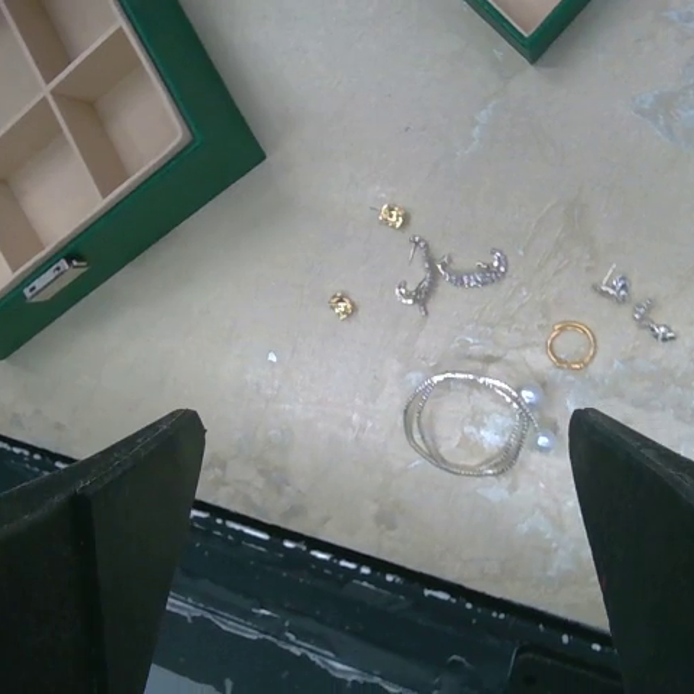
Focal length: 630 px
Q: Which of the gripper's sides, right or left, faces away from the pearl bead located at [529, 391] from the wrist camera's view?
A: Left.
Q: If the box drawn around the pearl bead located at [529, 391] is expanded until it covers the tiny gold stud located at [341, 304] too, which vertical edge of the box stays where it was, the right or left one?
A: Right.
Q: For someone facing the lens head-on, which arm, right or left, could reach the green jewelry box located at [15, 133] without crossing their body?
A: Right.
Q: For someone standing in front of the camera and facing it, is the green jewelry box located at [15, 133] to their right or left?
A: Right.
